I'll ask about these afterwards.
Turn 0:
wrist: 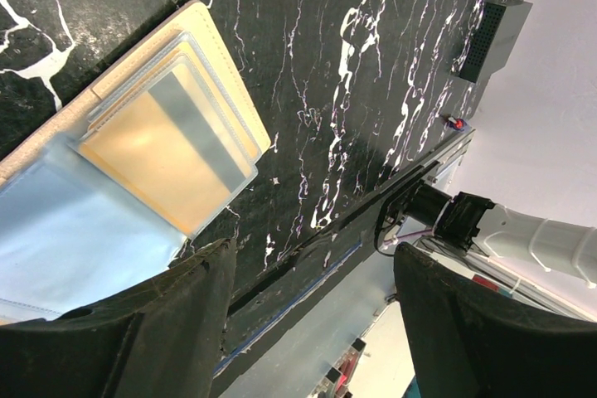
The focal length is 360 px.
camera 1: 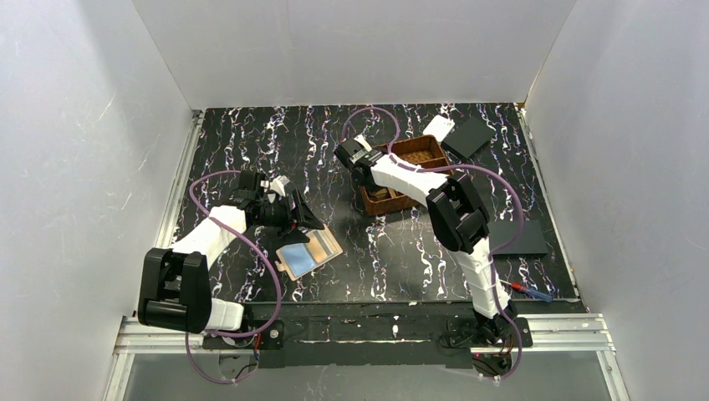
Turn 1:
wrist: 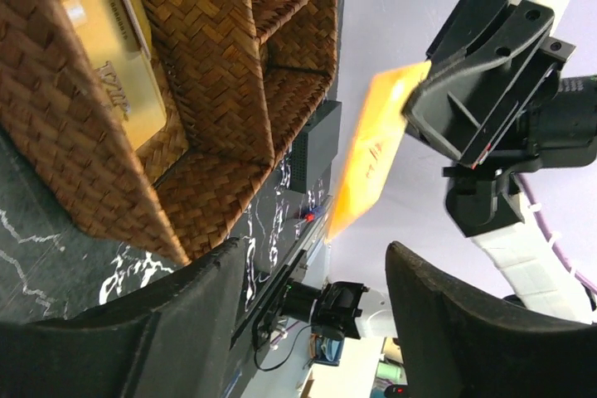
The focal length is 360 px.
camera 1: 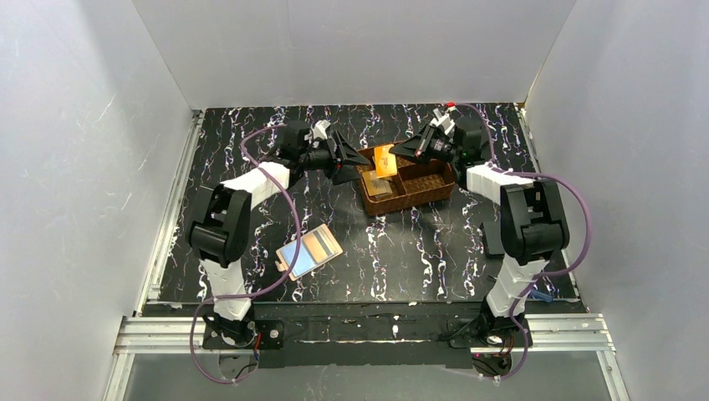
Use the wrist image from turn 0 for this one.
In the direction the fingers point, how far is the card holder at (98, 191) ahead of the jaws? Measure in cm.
1.9 cm
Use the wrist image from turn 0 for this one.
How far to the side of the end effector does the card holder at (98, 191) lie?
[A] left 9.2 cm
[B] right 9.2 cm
A
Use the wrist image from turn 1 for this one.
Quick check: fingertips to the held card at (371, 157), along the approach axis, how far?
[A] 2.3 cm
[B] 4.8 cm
B
